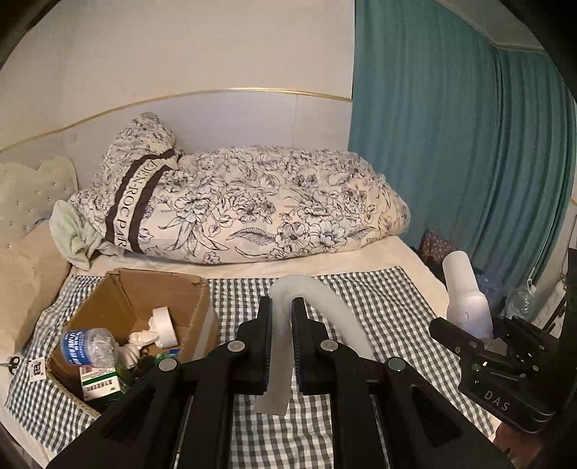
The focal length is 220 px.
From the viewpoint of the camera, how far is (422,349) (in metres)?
0.38

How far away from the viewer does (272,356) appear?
0.11 m

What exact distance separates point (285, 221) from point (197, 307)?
0.41 m

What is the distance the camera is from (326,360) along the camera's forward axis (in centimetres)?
7.4

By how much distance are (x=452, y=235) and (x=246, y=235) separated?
6.781 feet

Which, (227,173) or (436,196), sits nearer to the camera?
(227,173)

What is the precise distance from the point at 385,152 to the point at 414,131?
0.980 ft

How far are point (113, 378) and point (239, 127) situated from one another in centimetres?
126.0

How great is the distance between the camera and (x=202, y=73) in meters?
0.92

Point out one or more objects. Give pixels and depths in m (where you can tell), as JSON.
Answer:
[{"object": "crushed bottle", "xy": [88, 346]}, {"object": "bendy foam tube", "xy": [321, 307], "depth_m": 0.133}, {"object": "cardboard box", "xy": [195, 285], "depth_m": 0.366}, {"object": "checked cloth", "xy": [361, 292], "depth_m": 0.535}, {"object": "tape roll", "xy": [164, 319], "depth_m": 0.351}, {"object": "floral duvet", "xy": [252, 206], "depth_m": 0.638}]

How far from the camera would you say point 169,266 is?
623mm

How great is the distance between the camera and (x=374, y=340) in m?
0.42

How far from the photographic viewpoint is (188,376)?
0.218 feet

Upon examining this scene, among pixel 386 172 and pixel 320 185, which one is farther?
pixel 386 172

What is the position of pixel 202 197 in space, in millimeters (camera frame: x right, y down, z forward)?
(-224, -146, 611)

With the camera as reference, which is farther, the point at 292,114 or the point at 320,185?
the point at 292,114

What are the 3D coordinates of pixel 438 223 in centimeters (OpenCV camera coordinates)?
(143.5, -21.8, 163.4)

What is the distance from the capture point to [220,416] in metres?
0.05
